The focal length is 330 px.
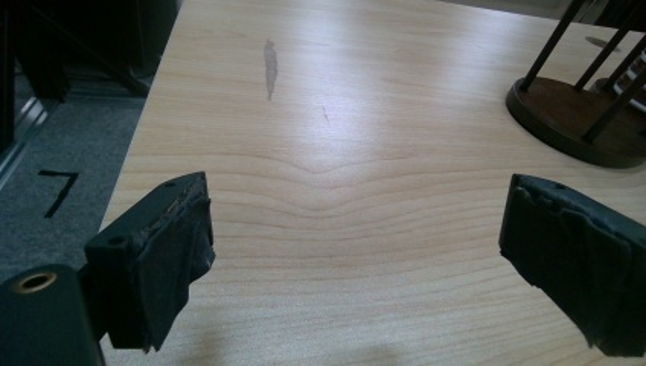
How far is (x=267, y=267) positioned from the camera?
133 mm

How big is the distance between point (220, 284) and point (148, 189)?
5.9cm

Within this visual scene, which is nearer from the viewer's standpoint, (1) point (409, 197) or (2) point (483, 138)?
(1) point (409, 197)

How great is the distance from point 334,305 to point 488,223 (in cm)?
9.7

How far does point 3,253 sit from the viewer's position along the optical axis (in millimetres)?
761

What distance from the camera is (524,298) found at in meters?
0.143

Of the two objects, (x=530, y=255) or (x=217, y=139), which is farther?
(x=217, y=139)

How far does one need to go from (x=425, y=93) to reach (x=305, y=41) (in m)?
0.114

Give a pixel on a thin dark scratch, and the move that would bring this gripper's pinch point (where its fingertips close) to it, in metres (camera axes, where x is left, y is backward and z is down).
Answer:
(270, 67), offset (0.049, -0.132, -0.093)

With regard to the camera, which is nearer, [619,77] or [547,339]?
[547,339]

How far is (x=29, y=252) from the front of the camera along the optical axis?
0.771 m

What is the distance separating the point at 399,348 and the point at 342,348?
0.070ft

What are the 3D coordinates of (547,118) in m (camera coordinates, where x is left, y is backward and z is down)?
(-0.166, -0.242, -0.048)

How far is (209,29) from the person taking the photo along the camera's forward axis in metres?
0.274

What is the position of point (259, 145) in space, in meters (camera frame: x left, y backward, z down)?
(0.035, -0.183, -0.021)

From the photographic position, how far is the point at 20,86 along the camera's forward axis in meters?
1.158

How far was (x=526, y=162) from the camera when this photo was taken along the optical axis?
0.716 feet

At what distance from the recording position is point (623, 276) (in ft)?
0.207
